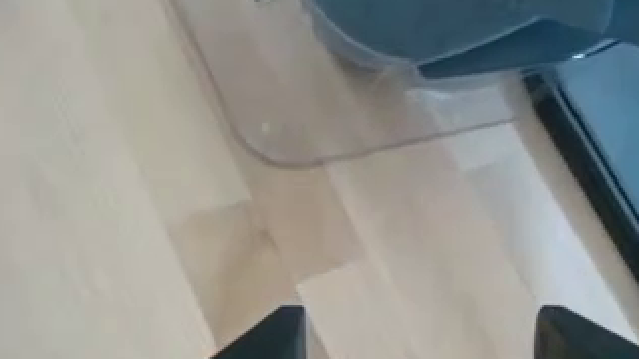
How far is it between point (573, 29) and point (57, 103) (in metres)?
0.263

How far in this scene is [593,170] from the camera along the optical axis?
443 millimetres

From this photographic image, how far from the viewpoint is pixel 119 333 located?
0.270m

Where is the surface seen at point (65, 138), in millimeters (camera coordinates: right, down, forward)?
(-113, -18, 306)

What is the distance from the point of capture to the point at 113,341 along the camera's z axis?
26.8 cm

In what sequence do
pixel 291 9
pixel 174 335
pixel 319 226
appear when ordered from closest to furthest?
1. pixel 174 335
2. pixel 319 226
3. pixel 291 9

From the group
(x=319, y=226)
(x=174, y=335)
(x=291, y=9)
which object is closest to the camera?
(x=174, y=335)

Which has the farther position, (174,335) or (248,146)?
(248,146)

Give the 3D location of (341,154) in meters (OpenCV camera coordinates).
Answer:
(0.013, -0.014, 0.372)

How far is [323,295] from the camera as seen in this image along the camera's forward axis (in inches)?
12.59

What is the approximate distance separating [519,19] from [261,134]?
147mm

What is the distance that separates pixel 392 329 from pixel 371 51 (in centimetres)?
16.7

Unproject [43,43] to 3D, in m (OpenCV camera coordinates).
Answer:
(-0.130, -0.064, 0.326)

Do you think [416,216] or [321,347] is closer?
[321,347]

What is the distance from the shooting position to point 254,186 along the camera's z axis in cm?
33.5

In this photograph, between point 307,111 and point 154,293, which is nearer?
point 154,293

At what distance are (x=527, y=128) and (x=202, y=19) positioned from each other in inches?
9.14

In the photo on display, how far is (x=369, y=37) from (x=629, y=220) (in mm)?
217

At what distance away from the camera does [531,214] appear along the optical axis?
1.356 feet

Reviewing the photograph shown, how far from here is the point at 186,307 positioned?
0.288 metres

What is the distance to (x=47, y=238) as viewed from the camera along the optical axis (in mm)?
278

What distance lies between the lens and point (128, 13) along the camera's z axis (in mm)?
357

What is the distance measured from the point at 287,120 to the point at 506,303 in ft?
0.538
